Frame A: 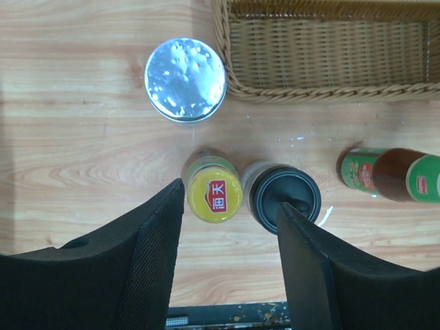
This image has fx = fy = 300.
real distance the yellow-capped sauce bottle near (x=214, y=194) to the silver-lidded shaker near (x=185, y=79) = 3.4 inches.
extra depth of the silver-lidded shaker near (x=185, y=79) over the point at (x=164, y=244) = 4.0 inches.
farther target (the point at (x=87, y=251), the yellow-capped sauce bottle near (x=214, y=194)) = The yellow-capped sauce bottle near (x=214, y=194).
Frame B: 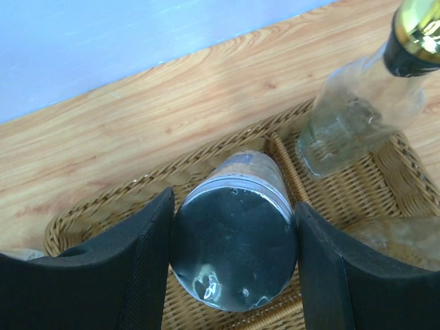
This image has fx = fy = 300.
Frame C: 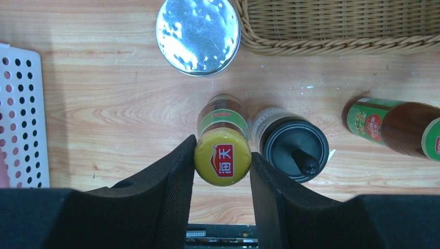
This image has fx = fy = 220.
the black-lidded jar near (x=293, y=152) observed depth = 8.0 inches.
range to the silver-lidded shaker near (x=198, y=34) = 5.8 inches.
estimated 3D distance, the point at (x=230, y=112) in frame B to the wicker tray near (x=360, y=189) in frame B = 7.6 inches.
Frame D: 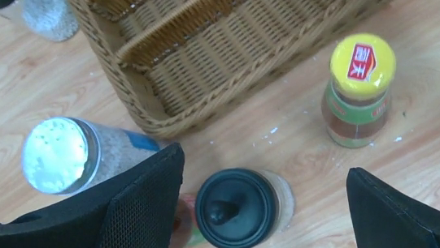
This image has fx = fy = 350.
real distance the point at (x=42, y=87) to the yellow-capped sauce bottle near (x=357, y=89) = 16.9 inches.
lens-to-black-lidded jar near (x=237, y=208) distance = 10.0 inches.
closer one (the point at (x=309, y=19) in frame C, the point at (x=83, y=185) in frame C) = The point at (x=309, y=19) in frame C.
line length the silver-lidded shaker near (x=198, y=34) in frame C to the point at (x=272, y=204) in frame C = 4.6 inches.
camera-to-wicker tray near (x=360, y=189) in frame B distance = 13.8 inches.
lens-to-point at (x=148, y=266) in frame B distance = 2.8 inches.
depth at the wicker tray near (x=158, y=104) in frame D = 15.5 inches.
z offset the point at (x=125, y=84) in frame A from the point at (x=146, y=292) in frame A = 10.5 inches.
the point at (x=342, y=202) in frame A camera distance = 14.8 inches.
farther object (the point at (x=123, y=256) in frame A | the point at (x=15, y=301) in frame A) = The point at (x=123, y=256) in frame A.
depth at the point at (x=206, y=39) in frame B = 16.1 inches.
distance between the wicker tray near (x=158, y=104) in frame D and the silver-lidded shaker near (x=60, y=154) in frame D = 5.6 inches.
